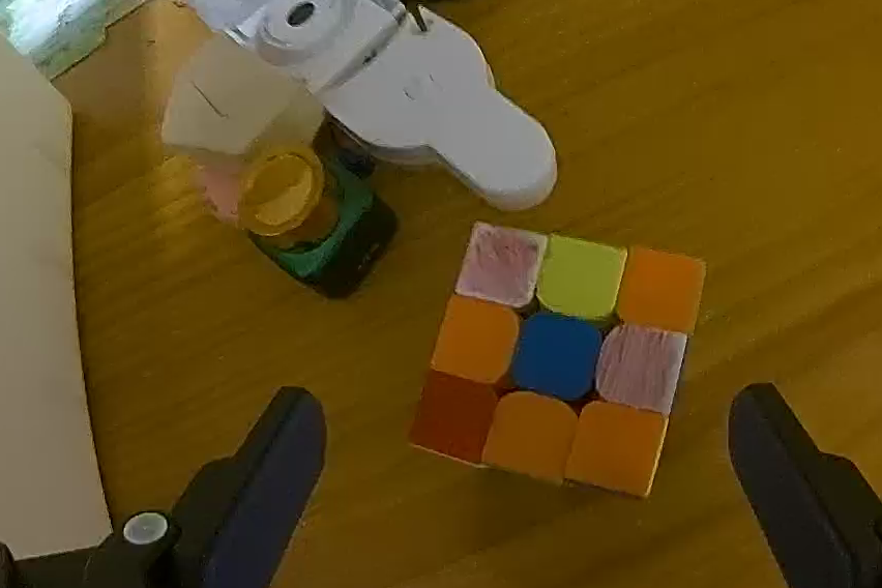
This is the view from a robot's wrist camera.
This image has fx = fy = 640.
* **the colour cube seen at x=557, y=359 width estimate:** 5.8 cm
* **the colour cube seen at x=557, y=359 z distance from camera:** 14.7 cm
